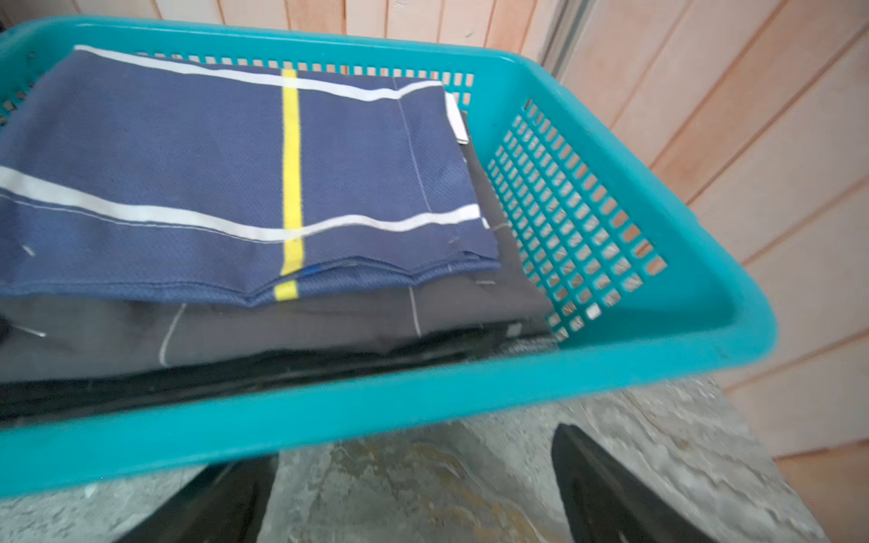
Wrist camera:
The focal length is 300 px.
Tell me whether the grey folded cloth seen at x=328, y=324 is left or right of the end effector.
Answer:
The answer is left.
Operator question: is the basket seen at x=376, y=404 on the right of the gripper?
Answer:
No
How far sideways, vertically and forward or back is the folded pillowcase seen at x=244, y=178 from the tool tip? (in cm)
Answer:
9.5 centimetres to the left, 5.6 centimetres up and 10.0 centimetres forward, relative to the hand.
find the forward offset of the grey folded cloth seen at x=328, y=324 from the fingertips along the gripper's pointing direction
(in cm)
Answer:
Still 4.9 centimetres.
